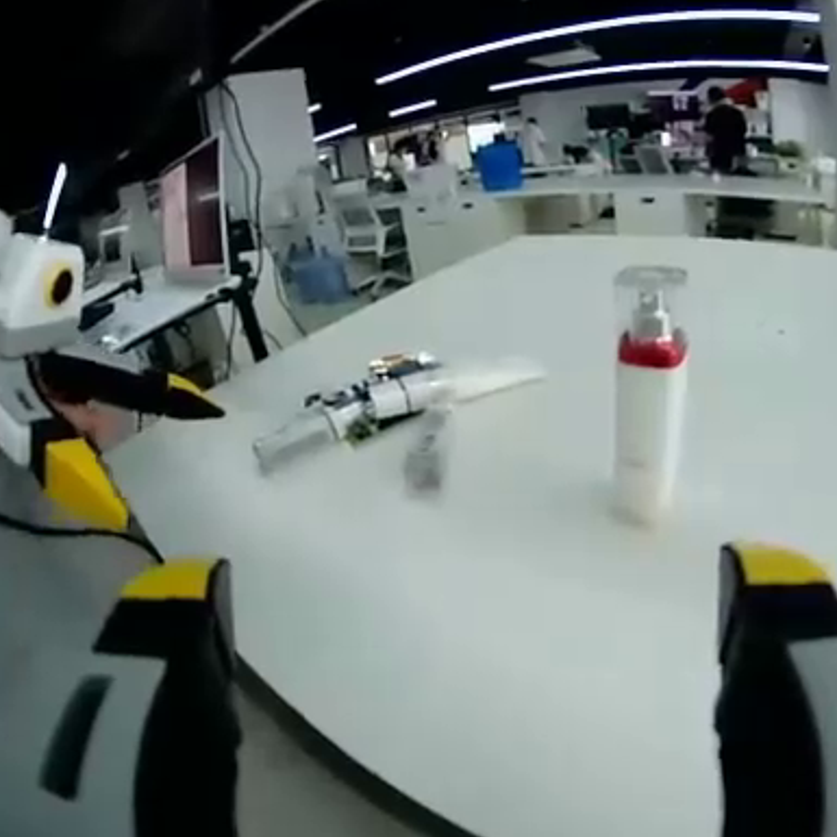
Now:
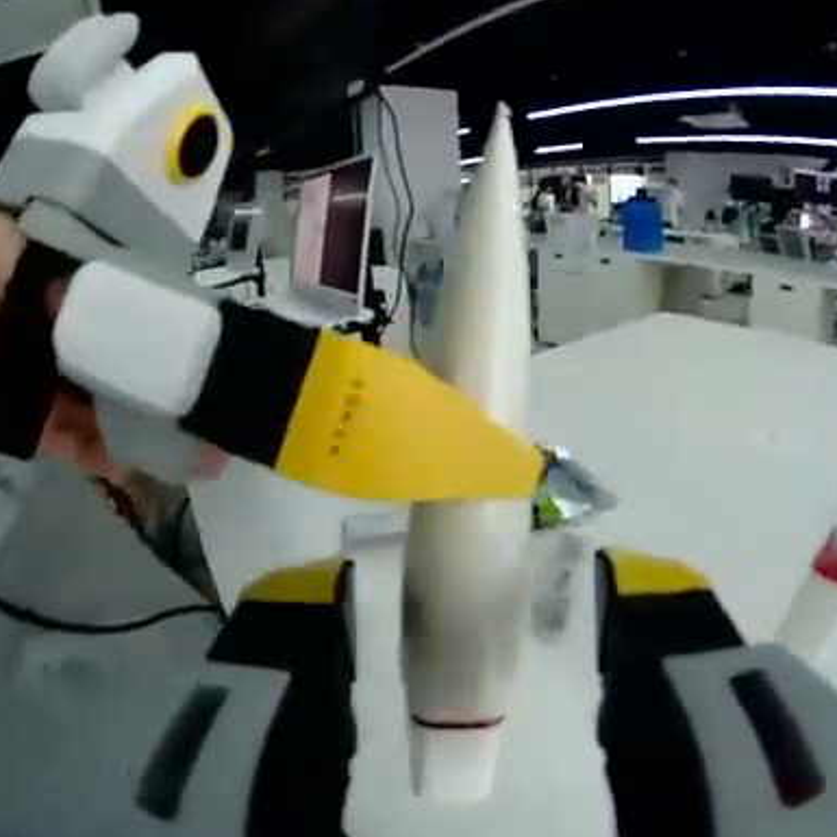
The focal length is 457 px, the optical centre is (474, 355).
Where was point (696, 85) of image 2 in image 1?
[542, 27]
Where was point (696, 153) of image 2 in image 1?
[551, 91]
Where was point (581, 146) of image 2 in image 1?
[434, 103]
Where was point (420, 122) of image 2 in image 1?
[268, 105]
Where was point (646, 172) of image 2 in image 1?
[503, 118]
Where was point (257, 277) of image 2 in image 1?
[134, 282]
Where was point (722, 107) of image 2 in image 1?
[571, 44]
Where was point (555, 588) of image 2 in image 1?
[421, 449]
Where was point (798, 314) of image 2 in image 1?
[664, 222]
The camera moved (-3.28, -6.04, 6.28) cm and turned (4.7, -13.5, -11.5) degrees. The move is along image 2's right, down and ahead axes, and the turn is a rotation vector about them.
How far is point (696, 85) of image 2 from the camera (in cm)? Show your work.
In image 1: (542, 27)
Lens distortion: too large to triangulate
Estimated depth ≈ 382.8 cm
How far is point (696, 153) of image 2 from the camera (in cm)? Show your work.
In image 1: (551, 91)
Lens distortion: too large to triangulate
Estimated depth ≈ 483.3 cm
